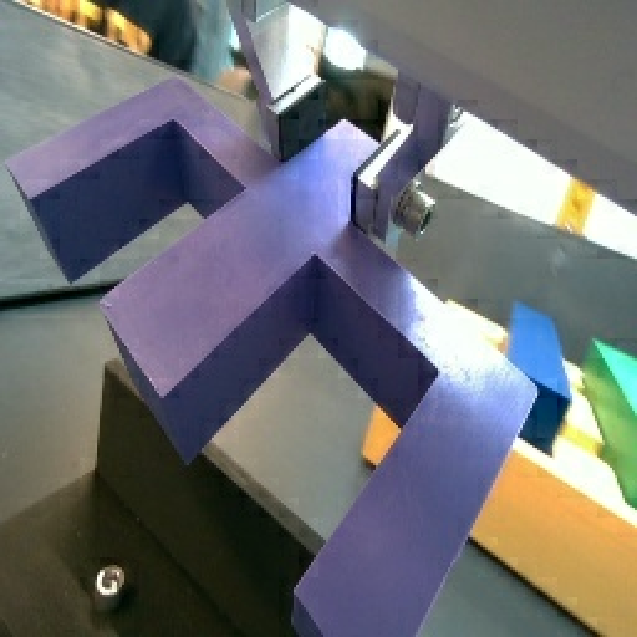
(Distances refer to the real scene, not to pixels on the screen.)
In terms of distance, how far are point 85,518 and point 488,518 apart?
205 mm

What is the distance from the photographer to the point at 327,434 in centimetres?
27.1

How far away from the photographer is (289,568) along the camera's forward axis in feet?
0.419

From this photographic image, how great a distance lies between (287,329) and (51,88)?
0.340 meters

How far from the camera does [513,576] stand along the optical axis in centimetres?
21.8

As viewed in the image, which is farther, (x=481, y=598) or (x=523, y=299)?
(x=523, y=299)

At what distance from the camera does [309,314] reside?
0.125 meters

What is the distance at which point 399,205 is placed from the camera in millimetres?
116

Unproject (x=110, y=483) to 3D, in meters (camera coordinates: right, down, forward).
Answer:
(-0.089, 0.055, 0.170)

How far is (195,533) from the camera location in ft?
0.483

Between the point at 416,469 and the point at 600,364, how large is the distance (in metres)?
0.323

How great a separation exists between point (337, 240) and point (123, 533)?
0.125 metres

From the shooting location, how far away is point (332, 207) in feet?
0.404

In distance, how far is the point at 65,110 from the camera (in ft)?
1.106

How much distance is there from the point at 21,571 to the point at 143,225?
0.333 ft

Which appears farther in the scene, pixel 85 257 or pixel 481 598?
pixel 481 598

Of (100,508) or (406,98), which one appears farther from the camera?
(100,508)

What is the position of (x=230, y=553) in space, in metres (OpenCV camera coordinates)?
(-0.029, 0.064, 0.140)

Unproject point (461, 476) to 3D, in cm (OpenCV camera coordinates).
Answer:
(3.3, 2.7, 8.6)

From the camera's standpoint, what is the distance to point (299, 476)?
22.9 centimetres

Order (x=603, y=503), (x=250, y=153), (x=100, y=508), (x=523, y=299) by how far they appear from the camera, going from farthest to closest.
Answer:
1. (x=523, y=299)
2. (x=603, y=503)
3. (x=100, y=508)
4. (x=250, y=153)

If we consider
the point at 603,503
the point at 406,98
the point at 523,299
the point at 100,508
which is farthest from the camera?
the point at 523,299

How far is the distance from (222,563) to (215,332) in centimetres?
7.9
